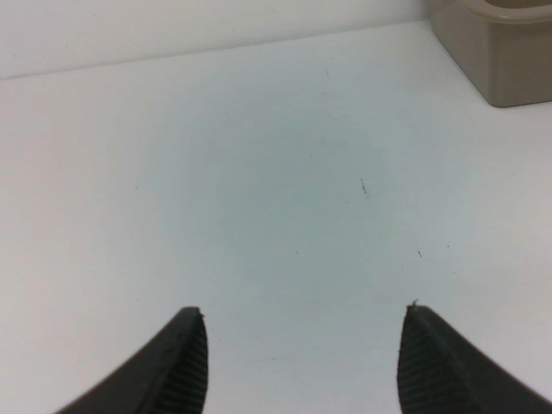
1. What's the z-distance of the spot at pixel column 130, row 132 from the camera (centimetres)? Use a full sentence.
The range from the camera to the spot at pixel column 130, row 132 is 45.6 centimetres.
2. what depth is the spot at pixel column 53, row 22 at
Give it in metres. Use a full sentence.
The camera is separated from the spot at pixel column 53, row 22 by 0.530 metres.
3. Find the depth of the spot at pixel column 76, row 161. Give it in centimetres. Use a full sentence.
In camera coordinates, the spot at pixel column 76, row 161 has a depth of 43.2 centimetres.
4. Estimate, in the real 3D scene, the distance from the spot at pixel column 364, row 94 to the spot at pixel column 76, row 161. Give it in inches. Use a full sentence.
In the real scene, the spot at pixel column 364, row 94 and the spot at pixel column 76, row 161 are separated by 9.9 inches, point to point.
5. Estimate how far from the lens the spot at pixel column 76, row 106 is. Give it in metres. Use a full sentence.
The camera is separated from the spot at pixel column 76, row 106 by 0.498 metres.
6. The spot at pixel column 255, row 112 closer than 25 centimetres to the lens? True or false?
False.
